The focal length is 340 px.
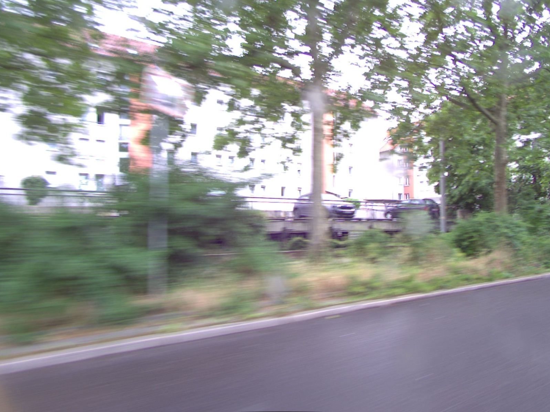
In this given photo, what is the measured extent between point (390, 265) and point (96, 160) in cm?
2689

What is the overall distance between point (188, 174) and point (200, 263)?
1.38 meters

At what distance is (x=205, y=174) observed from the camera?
605cm

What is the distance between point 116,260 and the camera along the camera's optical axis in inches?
159

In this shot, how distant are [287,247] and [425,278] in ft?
22.8

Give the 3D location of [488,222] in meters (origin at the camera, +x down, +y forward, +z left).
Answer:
(0.44, 9.16, -5.87)

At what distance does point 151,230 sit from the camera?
515cm

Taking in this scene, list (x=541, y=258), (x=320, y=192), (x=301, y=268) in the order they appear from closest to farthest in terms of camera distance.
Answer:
(x=301, y=268)
(x=320, y=192)
(x=541, y=258)

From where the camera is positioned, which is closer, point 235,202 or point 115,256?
point 115,256

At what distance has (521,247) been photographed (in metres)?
9.13

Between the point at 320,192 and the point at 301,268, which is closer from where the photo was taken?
the point at 301,268

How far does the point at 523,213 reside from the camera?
34.7 ft

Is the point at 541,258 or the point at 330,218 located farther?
the point at 330,218

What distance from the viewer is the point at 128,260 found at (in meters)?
3.93

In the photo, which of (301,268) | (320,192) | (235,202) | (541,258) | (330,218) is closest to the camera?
(235,202)

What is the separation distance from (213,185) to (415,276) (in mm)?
4256

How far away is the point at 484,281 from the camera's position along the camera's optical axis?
23.3 ft

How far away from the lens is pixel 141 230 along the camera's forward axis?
5.19 metres

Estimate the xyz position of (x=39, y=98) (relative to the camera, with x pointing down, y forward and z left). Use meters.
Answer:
(-1.65, 5.53, 3.77)

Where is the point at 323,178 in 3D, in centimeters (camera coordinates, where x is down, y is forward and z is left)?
(-57, 718, -102)

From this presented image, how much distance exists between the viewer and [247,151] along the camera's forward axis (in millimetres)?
10140

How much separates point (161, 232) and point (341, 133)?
25.6 feet

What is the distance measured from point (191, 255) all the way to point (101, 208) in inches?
62.5
